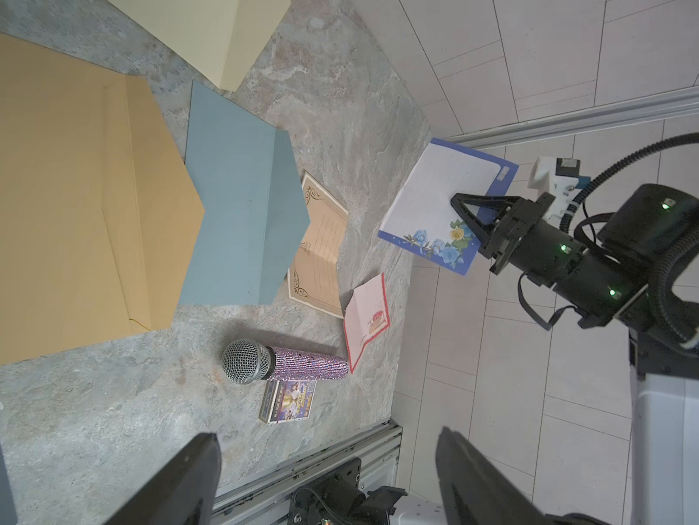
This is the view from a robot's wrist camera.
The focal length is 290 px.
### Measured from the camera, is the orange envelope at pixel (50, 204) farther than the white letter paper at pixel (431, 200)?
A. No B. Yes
A

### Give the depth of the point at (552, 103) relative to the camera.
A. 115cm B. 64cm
B

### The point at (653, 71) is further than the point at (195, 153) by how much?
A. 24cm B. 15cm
A

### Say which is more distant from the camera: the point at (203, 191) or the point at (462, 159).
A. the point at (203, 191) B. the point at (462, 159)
B

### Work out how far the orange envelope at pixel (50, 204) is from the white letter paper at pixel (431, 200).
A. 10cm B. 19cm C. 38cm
C

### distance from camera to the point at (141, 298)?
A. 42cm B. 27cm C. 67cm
B

